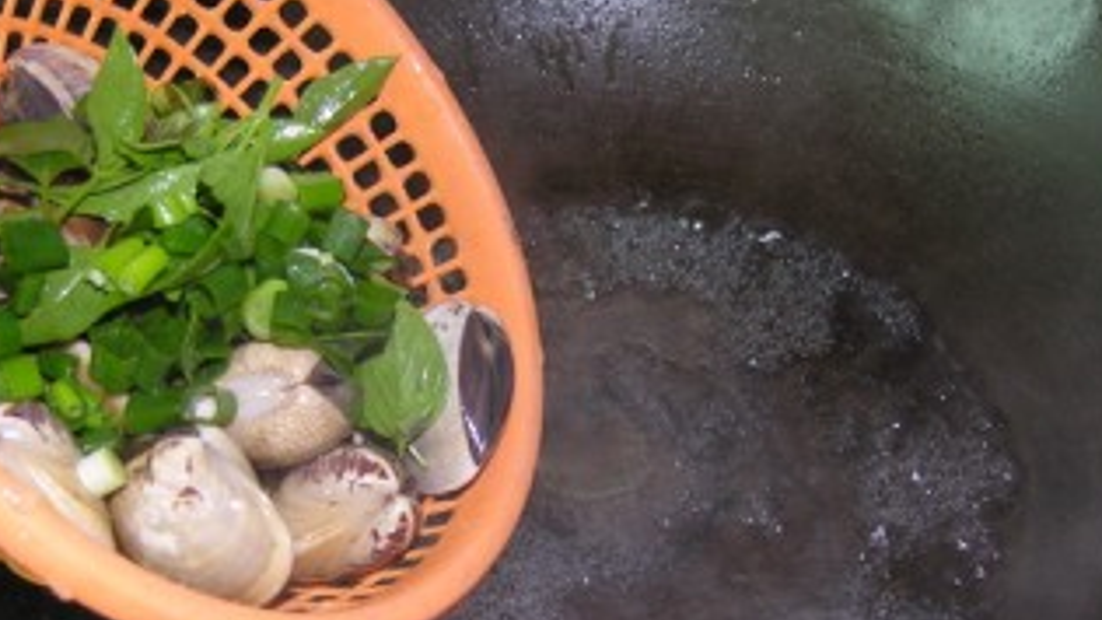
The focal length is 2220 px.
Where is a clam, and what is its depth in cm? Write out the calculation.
Location: (467, 401)
Opposite edges: (446, 495), (484, 310)
Span in pixels = sqrt((484 - 446)^2 + (495 - 310)^2) = 189 px
Actual span: about 4.2 cm
Depth = focal length * actual span / span in pixels = 2220 * 4.2 / 189 = 49.3 cm
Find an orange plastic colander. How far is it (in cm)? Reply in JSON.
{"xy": [204, 12], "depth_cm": 51.4}
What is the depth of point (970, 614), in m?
0.506
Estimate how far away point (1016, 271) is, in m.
0.549
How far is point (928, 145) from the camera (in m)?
0.558
